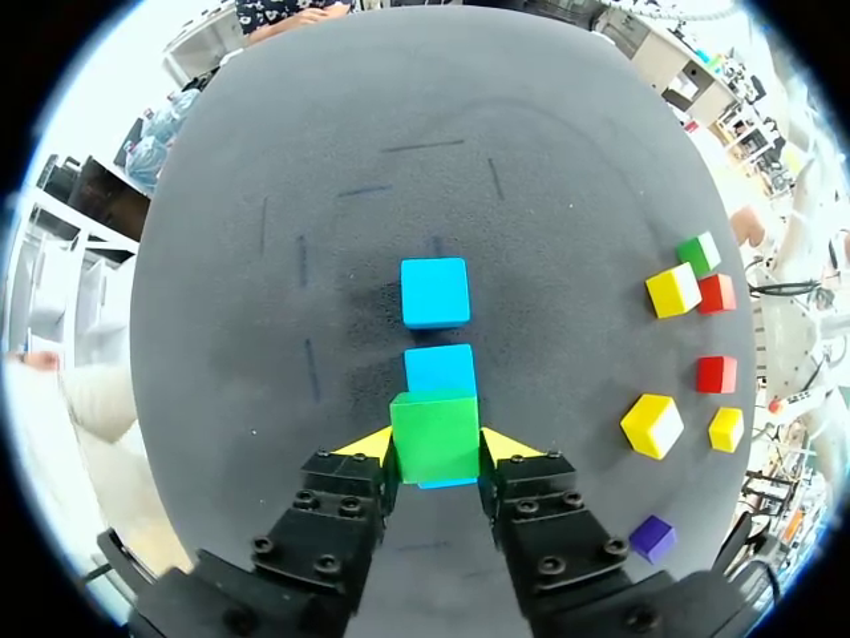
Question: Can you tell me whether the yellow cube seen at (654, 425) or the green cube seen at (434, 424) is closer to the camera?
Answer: The green cube.

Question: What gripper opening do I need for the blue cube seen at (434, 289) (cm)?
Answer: ~3.0 centimetres.

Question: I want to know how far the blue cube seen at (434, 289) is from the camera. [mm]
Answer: ~126 millimetres.

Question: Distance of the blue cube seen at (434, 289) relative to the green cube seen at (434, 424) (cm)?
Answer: ~6.1 centimetres.

